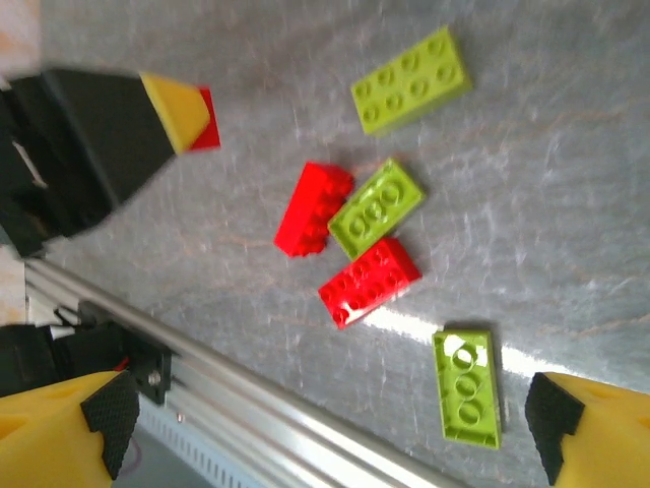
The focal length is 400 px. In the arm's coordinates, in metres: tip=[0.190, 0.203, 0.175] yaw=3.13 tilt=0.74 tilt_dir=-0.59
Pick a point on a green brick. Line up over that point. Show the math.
Green brick: pixel (389, 195)
Spot straight below the gripper: (504, 286)
Gap right in the picture ≈ -0.067 m
Gap up in the picture ≈ 0.052 m
Picture right, in the arm's axes = (cos(yaw), sin(yaw)) = (cos(3.13), sin(3.13)) = (-1.000, 0.012)
Picture up, in the arm's axes = (-sin(yaw), cos(yaw)) = (-0.012, -1.000)
Move = gap right × picture right + gap up × picture up = -0.067 × (-1.000, 0.012) + 0.052 × (-0.012, -1.000) = (0.066, -0.053) m
Target = tip + move = (0.190, 0.203) + (0.066, -0.053) = (0.256, 0.150) m
Length of the move = √(0.066² + (-0.053)²) = 0.085 m
Lined up before the move (within 0.02 m)? 0.085 ≥ 0.02, so no
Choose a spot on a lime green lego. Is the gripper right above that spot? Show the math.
Lime green lego: pixel (425, 76)
Spot straight below the gripper: (504, 286)
Gap right in the picture ≈ -0.038 m
Gap up in the picture ≈ 0.117 m
Picture right, in the arm's axes = (cos(yaw), sin(yaw)) = (cos(3.13), sin(3.13)) = (-1.000, 0.012)
Picture up, in the arm's axes = (-sin(yaw), cos(yaw)) = (-0.012, -1.000)
Move = gap right × picture right + gap up × picture up = -0.038 × (-1.000, 0.012) + 0.117 × (-0.012, -1.000) = (0.037, -0.117) m
Target = tip + move = (0.190, 0.203) + (0.037, -0.117) = (0.227, 0.086) m
Length of the move = √(0.037² + (-0.117)²) = 0.123 m
Lined up (within 0.02 m)? 0.123 ≥ 0.02, so no
